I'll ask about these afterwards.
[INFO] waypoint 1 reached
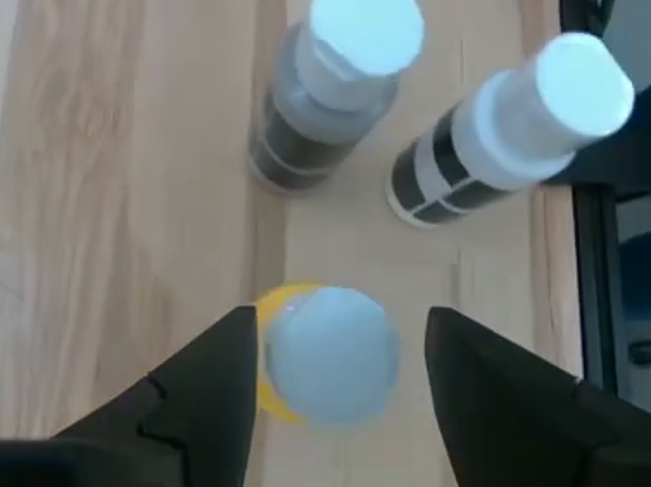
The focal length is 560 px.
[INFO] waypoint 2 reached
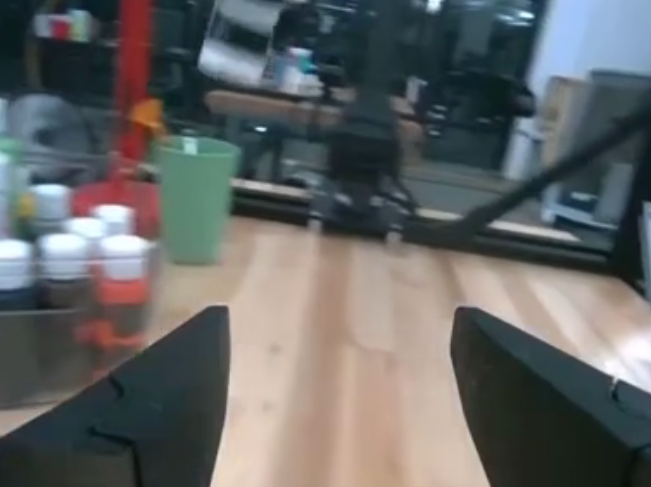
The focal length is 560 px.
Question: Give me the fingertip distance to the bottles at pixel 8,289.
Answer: Distance is 11.1 inches.

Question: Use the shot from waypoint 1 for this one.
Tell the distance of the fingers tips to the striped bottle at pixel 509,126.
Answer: 3.1 inches away.

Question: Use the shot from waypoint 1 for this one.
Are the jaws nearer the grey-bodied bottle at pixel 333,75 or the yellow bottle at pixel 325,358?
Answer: Closer one's the yellow bottle.

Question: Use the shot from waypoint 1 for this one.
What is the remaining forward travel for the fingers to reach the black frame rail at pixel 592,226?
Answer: Estimated 5.3 inches.

